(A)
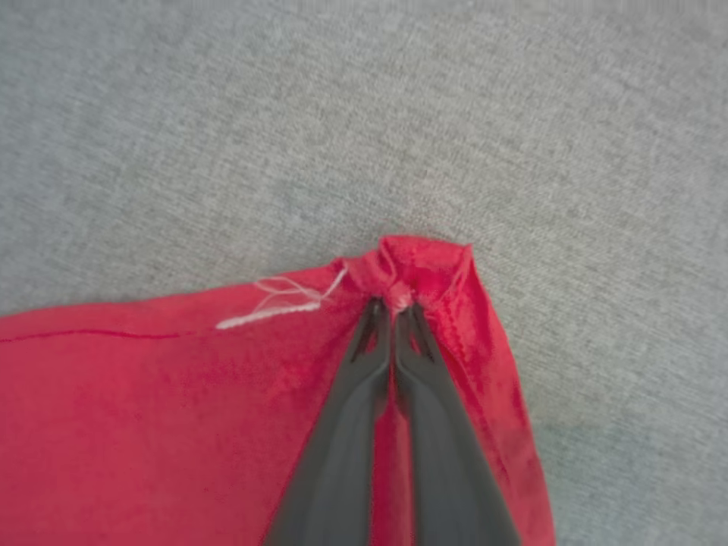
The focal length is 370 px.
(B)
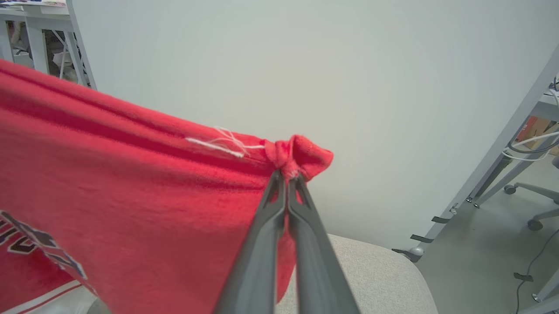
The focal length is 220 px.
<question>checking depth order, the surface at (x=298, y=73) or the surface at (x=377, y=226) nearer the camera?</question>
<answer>surface at (x=298, y=73)</answer>
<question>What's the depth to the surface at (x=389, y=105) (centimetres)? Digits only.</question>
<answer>46.3</answer>
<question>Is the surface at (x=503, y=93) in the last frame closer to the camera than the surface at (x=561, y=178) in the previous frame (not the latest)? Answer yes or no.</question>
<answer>no</answer>
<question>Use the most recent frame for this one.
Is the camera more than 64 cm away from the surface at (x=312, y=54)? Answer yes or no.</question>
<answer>no</answer>
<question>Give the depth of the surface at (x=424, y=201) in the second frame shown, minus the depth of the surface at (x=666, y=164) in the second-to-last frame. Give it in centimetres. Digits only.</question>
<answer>46.0</answer>
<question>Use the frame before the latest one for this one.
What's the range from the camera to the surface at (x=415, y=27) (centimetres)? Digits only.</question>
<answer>9.1</answer>
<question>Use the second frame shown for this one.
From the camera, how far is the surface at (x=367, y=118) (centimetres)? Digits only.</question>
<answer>49.0</answer>
